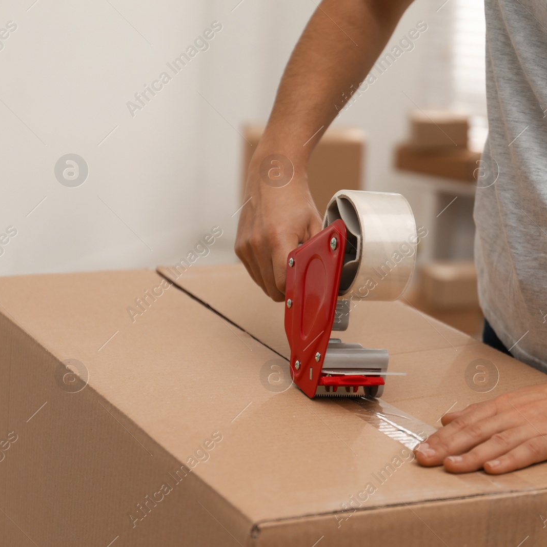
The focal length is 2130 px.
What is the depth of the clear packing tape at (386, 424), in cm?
183.5
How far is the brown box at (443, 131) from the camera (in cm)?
579.5
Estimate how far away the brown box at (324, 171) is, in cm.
475.5
